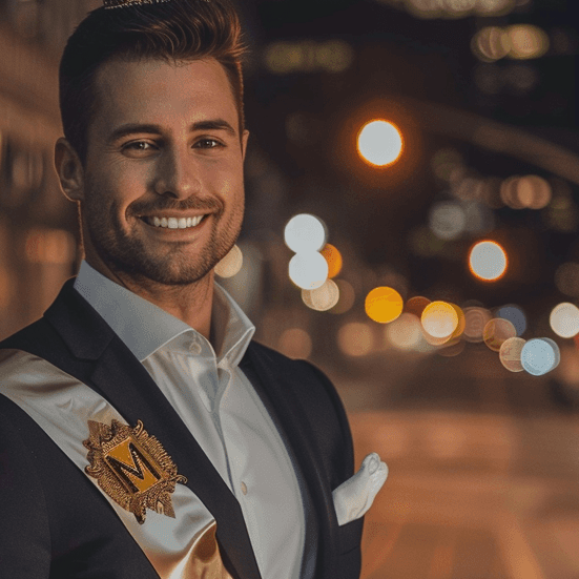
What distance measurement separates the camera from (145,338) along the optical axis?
2.03 meters

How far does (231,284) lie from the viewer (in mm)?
27231

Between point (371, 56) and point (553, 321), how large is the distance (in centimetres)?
5099

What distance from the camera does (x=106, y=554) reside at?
1.74m

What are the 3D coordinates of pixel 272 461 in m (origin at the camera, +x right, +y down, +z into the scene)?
(-0.03, 0.32, 2.13)

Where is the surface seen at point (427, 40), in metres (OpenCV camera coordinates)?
(8.00, -14.46, 67.70)

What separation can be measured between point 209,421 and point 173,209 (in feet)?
1.25

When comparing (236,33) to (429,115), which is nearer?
(236,33)

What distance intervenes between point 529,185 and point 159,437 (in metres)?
68.8

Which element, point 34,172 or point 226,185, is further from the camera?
point 34,172

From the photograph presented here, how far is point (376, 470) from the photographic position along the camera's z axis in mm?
2290

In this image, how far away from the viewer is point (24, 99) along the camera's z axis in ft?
59.5

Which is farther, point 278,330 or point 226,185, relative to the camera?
point 278,330

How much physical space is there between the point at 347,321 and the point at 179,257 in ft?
202

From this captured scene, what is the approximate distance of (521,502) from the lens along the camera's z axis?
14.7 meters

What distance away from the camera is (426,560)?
10835mm

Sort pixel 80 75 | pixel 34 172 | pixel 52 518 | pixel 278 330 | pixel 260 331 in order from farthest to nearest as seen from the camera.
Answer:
1. pixel 278 330
2. pixel 260 331
3. pixel 34 172
4. pixel 80 75
5. pixel 52 518

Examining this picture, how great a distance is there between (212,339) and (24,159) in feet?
55.4

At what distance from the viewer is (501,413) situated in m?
30.6

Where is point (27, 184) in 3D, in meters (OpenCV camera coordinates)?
(-4.25, -1.71, 18.71)

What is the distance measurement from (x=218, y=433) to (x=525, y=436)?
74.8 feet

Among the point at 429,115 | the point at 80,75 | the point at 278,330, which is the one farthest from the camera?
the point at 278,330

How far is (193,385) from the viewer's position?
82.2 inches
